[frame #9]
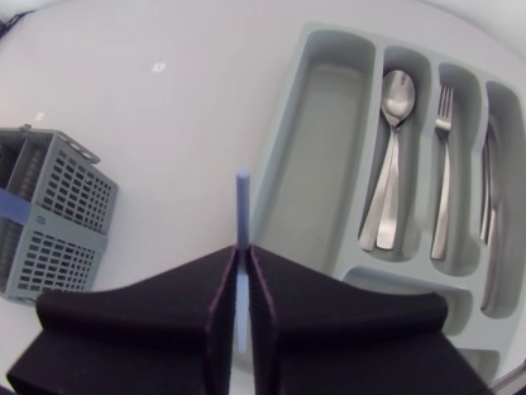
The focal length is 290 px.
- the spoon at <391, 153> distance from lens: 27.1cm
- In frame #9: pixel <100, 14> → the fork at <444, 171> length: 67.0cm
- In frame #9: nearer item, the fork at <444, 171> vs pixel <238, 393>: pixel <238, 393>
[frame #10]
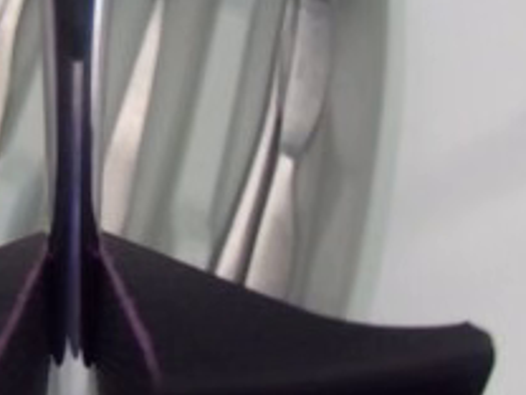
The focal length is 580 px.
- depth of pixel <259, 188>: 24.7cm
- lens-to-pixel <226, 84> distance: 23.1cm
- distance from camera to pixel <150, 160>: 23.4cm
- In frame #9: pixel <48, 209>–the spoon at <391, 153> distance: 32.2cm
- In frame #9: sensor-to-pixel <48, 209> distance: 18.9cm
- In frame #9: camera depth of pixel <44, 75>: 40.2cm
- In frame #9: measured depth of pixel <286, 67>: 33.2cm
